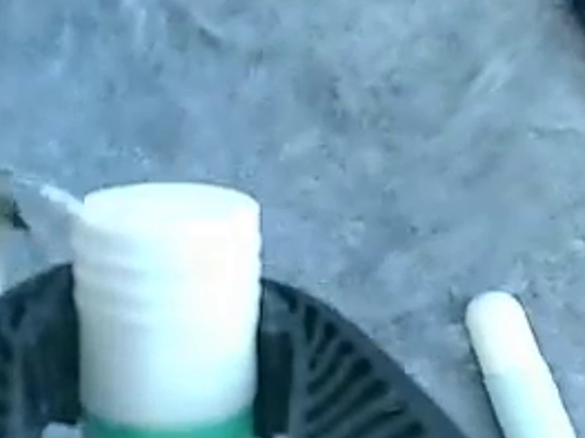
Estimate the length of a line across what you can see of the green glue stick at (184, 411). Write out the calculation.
Actual span ≈ 1.9 cm
Endpoints: (83, 411), (250, 411)
Span in the image = 250 − 83 = 167 px
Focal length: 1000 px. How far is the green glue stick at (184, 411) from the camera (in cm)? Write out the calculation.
Distance = focal length × actual span ÷ span in the image = 1000 × 1.9 ÷ 167 = 11.4 cm
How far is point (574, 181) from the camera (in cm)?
20.5
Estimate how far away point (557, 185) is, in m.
0.205
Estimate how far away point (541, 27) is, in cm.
21.5
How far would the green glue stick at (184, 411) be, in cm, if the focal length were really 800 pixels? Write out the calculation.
Distance = focal length × actual span ÷ span in the image = 800 × 1.9 ÷ 167 = 9.1 cm
